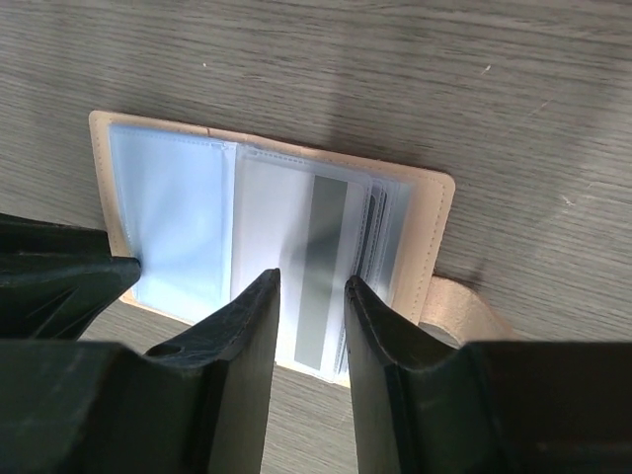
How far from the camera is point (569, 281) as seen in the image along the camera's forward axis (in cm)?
13.8

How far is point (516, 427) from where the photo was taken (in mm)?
31

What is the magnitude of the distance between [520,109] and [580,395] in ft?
0.384

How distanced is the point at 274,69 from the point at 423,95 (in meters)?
0.057

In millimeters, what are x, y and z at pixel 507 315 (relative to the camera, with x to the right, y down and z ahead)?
(74, 31, 150)

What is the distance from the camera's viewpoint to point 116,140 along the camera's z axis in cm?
17.4

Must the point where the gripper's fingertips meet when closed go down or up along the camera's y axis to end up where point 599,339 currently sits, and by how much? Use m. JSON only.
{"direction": "down", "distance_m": 0.020}

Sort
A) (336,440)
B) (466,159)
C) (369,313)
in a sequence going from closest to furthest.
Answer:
1. (369,313)
2. (466,159)
3. (336,440)

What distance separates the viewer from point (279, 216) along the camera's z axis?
0.159 metres

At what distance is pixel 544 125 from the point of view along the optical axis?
12.5 cm

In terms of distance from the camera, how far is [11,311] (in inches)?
5.37

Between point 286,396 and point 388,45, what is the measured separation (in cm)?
17.0

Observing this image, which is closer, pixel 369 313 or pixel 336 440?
pixel 369 313

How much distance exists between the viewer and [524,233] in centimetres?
13.8

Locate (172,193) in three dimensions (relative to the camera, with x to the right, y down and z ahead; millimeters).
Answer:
(-65, -20, 173)

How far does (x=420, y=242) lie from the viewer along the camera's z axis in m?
0.149

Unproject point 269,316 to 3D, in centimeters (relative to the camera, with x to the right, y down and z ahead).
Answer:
(-1.4, 2.3, 11.3)

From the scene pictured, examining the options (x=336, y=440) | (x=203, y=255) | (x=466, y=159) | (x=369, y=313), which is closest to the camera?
(x=369, y=313)

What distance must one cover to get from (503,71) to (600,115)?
3.3cm

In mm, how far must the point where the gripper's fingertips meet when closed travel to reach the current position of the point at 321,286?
13

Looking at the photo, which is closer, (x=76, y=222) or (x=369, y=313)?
(x=369, y=313)

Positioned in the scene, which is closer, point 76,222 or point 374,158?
point 374,158

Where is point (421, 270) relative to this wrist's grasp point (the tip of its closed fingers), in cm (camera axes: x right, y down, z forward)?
(4.4, -0.5, 0.3)

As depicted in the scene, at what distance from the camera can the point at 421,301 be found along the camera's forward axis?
0.516 ft

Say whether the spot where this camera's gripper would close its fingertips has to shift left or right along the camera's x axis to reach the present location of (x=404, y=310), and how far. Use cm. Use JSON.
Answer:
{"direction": "right", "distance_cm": 3.9}

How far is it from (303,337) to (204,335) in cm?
9.1

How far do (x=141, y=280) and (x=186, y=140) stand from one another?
0.081 metres
